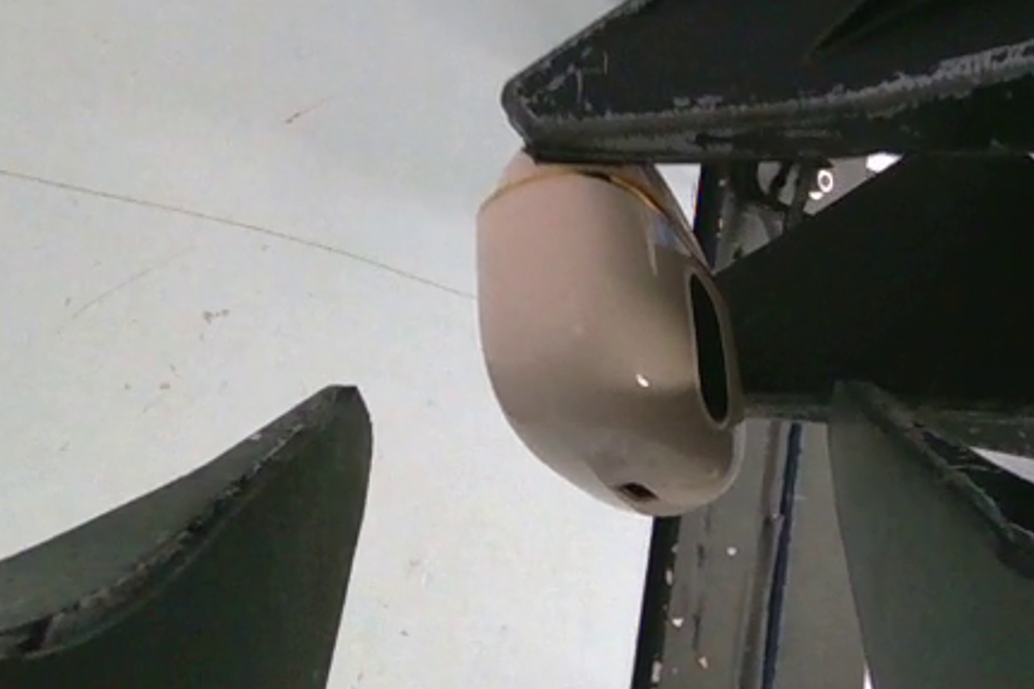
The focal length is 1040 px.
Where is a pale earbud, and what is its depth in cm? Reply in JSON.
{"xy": [600, 306], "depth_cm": 11.6}
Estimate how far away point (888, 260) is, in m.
0.166
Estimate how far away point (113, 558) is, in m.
0.085
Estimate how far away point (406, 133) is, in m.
0.368
